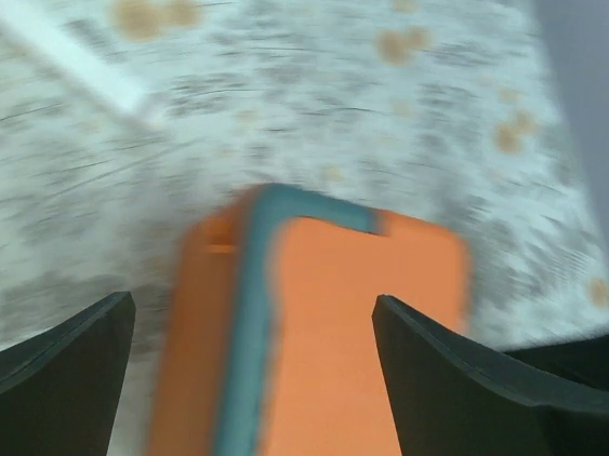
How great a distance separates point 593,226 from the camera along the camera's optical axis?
63.9cm

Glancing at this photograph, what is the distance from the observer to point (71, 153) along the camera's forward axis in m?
0.336

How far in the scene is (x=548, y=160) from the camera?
611 millimetres

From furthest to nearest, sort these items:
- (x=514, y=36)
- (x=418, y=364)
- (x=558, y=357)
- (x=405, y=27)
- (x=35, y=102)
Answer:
(x=514, y=36)
(x=405, y=27)
(x=35, y=102)
(x=558, y=357)
(x=418, y=364)

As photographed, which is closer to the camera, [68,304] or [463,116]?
[68,304]

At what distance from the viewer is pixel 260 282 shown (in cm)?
23.2

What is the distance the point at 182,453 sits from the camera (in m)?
0.258

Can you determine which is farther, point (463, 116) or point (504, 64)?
point (504, 64)

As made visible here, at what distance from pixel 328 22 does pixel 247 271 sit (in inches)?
13.10

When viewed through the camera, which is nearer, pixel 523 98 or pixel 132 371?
pixel 132 371

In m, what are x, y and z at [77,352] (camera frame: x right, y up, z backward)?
(-0.050, -0.027, -0.097)

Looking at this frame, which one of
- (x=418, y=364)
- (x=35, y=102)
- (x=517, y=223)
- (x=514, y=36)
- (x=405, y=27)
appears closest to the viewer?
(x=418, y=364)

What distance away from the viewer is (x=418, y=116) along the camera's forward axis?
512 mm

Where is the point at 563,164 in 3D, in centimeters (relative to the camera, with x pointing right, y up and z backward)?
(32.6, 8.0, -62.2)

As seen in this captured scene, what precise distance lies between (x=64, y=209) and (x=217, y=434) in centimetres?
21.0

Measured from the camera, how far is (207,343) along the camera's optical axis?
256 millimetres

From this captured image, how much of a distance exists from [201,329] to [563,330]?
0.489 meters

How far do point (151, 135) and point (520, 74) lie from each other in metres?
0.470

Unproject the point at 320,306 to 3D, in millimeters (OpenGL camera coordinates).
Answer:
(8, -42, -247)

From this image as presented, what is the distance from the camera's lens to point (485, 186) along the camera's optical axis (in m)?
0.548

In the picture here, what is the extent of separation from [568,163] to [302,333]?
0.534 metres

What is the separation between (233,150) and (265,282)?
0.645 ft

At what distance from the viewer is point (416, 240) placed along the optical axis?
283mm
